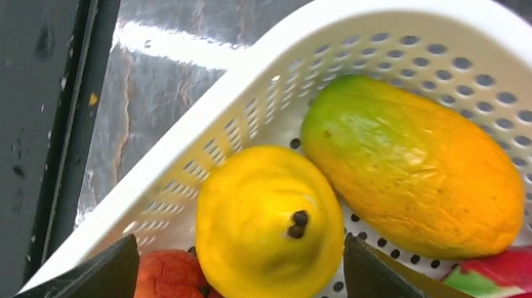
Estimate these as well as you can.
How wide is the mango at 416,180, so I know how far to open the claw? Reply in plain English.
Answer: Edge to edge, the mango at 416,180 spans 61 mm.
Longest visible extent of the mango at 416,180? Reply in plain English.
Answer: The true length of the mango at 416,180, not its pixel size, is 108 mm.
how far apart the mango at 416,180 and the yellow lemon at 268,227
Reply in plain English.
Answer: Measured point to point, the mango at 416,180 and the yellow lemon at 268,227 are 70 mm apart.
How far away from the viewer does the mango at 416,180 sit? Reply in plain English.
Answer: Along the camera's viewing axis, the mango at 416,180 is 163 mm out.
